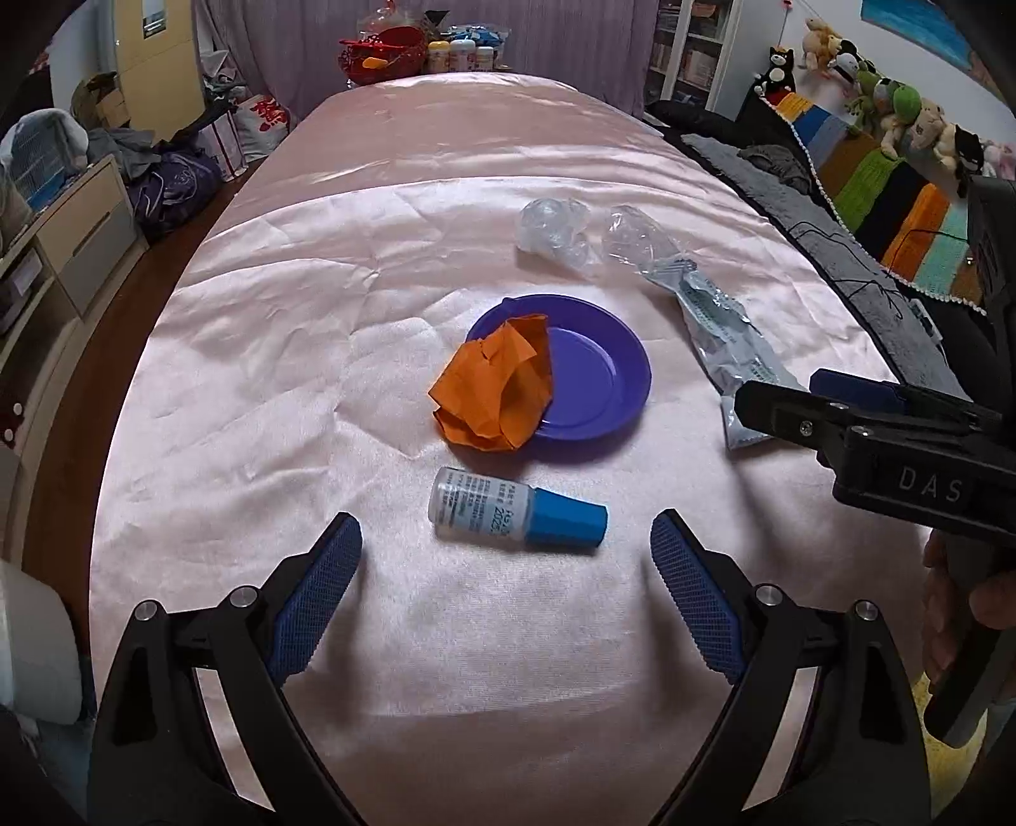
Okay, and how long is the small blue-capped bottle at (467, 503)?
57 millimetres
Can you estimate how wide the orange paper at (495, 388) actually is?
45 millimetres
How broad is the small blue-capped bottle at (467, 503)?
18 millimetres
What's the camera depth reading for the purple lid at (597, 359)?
174 millimetres
